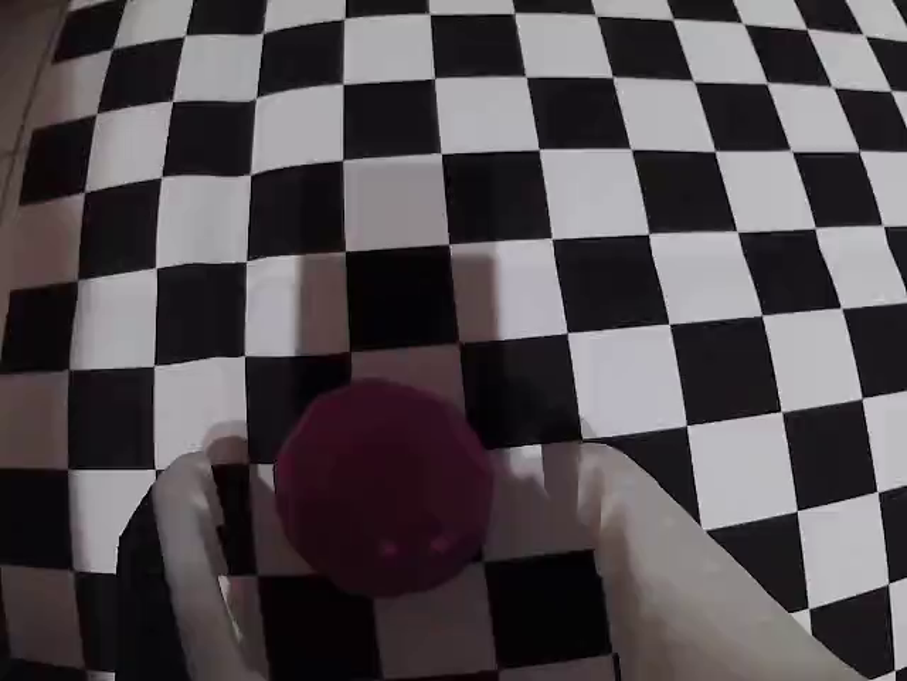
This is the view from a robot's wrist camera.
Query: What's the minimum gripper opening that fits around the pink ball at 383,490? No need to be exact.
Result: around 3 centimetres
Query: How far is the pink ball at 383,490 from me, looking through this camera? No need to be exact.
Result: around 11 centimetres
